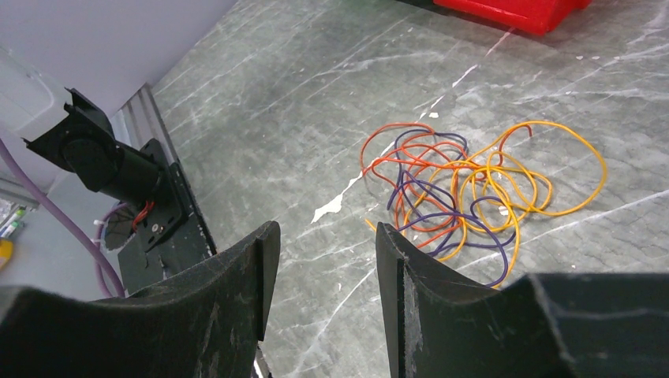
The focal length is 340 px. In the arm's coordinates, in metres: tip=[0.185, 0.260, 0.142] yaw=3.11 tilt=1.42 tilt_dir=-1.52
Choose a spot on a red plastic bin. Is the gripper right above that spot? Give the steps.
Red plastic bin: at (540, 19)
Where the gripper would land: (415, 296)
Error right in the picture ≈ 0.134 m
Error up in the picture ≈ 0.192 m
Picture right, in the arm's axes = (cos(yaw), sin(yaw)) = (cos(3.11), sin(3.11)) = (-1.000, 0.032)
Picture up, in the arm's axes = (-sin(yaw), cos(yaw)) = (-0.032, -1.000)
Move = error right · picture right + error up · picture up = 0.134 · (-1.000, 0.032) + 0.192 · (-0.032, -1.000) = (-0.140, -0.188) m
Target = tip + move = (0.185, 0.260) + (-0.140, -0.188) = (0.045, 0.072) m
Length of the move = √((-0.140)² + (-0.188)²) = 0.234 m
Lined up (within 0.02 m)? 0.234 ≥ 0.02, so no
